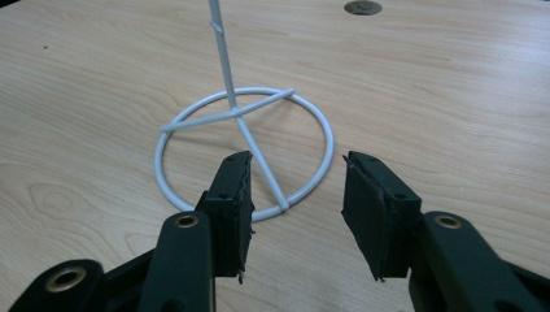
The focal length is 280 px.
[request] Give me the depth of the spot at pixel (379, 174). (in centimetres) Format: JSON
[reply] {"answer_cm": 8.4}
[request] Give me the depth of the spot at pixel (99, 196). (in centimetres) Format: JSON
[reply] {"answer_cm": 19.5}
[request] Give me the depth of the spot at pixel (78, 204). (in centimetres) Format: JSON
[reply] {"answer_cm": 19.2}
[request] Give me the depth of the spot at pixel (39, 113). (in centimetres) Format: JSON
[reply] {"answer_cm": 26.4}
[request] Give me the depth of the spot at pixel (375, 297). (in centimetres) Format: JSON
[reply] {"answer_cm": 14.1}
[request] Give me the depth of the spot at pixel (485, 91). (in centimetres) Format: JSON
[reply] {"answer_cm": 23.9}
